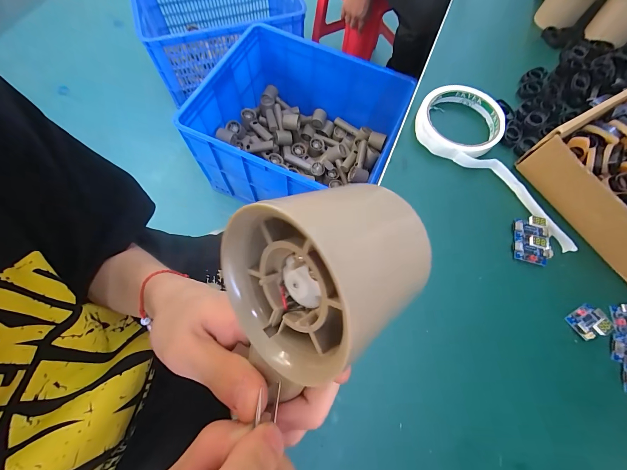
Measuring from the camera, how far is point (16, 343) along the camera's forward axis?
200mm

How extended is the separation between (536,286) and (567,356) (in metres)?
0.061

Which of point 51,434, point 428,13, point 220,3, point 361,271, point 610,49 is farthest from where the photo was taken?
point 220,3

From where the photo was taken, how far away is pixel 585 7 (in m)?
0.372

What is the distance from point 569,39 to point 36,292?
0.647 metres

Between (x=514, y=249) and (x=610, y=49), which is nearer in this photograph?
(x=514, y=249)

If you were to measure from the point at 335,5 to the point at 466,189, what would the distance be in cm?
111.1

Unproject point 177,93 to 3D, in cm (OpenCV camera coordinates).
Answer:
(-53.1, -55.1, 107.5)

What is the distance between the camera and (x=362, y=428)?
226 millimetres

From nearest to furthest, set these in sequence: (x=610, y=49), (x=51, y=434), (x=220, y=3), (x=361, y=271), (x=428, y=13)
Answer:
(x=361, y=271), (x=51, y=434), (x=610, y=49), (x=428, y=13), (x=220, y=3)

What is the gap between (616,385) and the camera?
242mm

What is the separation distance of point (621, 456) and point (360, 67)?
3.187 ft

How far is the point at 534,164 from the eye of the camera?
29.7 centimetres

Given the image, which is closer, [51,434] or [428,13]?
[51,434]

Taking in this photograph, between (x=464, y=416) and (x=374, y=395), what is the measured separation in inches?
2.82

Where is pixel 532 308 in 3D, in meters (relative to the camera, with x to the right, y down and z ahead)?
(0.199, 0.067, 0.263)

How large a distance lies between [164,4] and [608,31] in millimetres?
1325

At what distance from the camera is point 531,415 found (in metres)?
0.232

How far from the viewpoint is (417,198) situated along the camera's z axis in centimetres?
30.2

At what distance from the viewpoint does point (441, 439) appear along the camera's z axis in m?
0.224

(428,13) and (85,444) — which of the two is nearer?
(85,444)

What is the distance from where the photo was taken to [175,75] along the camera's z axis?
1.013 meters

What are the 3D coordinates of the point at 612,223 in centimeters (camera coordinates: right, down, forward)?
(26.2, -1.0, 25.5)
